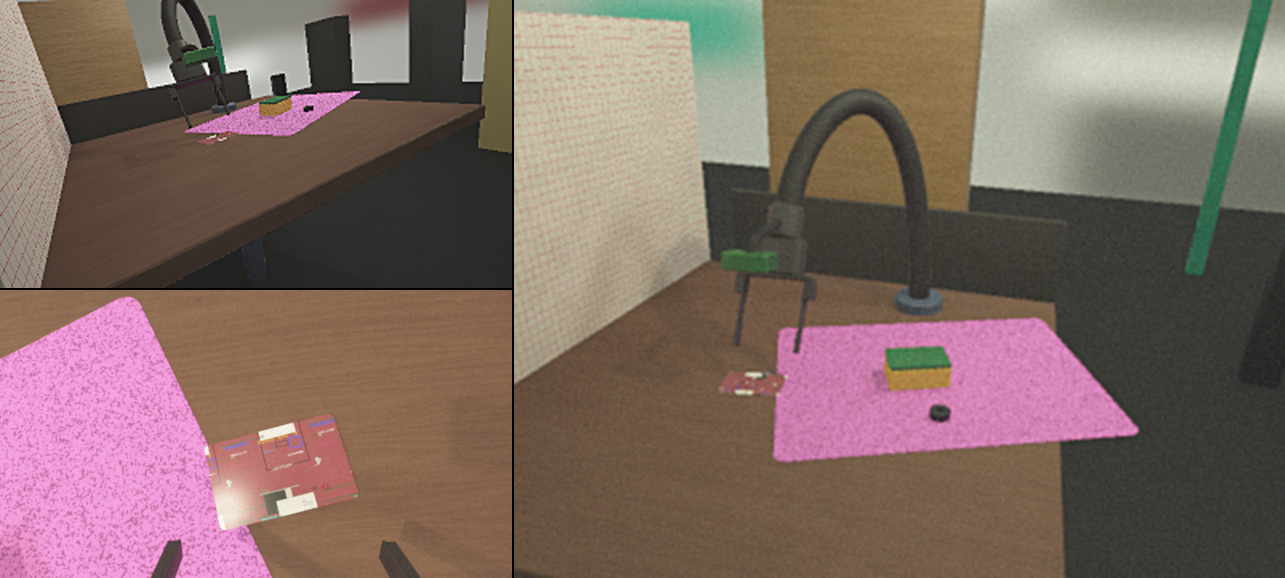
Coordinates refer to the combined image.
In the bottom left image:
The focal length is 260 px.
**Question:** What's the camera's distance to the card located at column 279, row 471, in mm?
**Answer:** 163

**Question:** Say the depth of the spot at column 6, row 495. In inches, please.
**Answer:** 6.9

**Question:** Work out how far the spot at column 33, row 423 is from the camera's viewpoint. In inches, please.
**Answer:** 7.3

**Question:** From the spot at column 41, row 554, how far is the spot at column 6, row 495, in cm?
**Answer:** 4.8

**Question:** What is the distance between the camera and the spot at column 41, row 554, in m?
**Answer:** 0.166

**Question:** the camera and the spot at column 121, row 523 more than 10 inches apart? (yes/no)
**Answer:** No.

